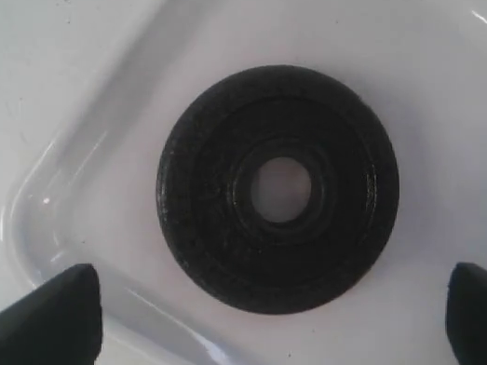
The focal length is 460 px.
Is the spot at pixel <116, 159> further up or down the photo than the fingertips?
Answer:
up
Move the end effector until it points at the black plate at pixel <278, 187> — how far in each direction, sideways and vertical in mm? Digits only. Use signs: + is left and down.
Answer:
[-2, -3]
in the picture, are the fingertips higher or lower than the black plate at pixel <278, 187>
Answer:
lower
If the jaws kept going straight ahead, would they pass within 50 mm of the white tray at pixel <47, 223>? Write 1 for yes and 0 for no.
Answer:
0
